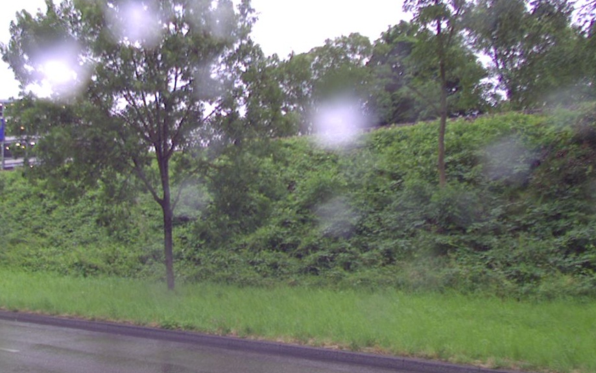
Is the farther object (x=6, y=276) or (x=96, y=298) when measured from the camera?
(x=6, y=276)

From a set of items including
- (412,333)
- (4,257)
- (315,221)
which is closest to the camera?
(412,333)

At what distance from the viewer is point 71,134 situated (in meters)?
14.0

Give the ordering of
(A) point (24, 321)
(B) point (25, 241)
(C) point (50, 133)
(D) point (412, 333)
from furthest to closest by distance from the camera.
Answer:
(B) point (25, 241)
(C) point (50, 133)
(A) point (24, 321)
(D) point (412, 333)

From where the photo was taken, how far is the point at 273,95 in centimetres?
1608

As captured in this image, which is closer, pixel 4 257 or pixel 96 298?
pixel 96 298

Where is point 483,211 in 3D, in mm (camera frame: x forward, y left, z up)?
(20029, -5173, -725)

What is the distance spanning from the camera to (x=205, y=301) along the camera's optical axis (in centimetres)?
1501

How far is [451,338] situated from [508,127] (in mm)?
14616

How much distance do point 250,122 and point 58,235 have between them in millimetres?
14884

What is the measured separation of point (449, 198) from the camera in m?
19.4

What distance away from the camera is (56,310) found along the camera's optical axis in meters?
13.6

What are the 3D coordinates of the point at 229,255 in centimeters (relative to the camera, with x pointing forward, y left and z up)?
(2146, 227, -225)

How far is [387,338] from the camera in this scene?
33.4ft

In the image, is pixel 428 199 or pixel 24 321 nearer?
pixel 24 321

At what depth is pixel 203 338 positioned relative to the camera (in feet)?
36.5

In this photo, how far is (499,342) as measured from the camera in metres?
9.71

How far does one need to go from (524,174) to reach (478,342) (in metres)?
12.2

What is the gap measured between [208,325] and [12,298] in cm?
739

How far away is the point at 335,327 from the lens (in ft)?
36.0

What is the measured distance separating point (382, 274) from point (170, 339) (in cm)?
764

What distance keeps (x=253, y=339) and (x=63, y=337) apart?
5023 mm

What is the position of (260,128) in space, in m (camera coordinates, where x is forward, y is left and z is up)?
(17.48, 1.04, 1.49)
